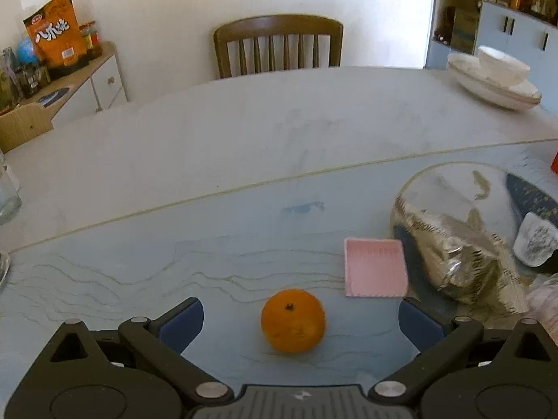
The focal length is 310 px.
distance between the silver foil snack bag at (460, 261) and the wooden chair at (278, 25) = 1022 mm.
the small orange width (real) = 38 mm.
